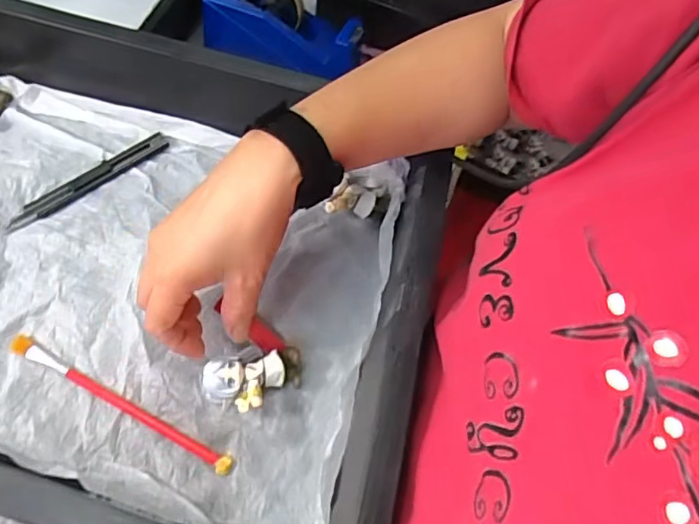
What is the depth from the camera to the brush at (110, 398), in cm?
35.9
